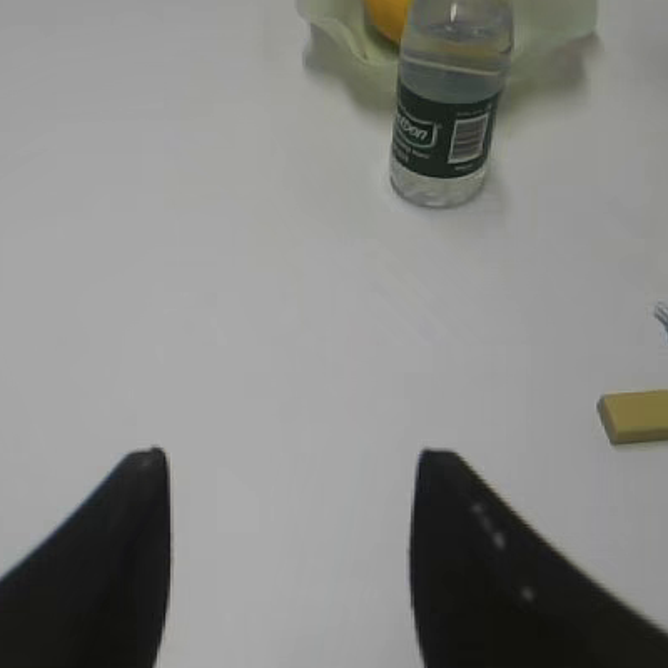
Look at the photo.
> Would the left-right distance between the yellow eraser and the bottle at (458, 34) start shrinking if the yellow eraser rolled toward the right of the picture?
no
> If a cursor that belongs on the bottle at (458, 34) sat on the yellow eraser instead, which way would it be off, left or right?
right
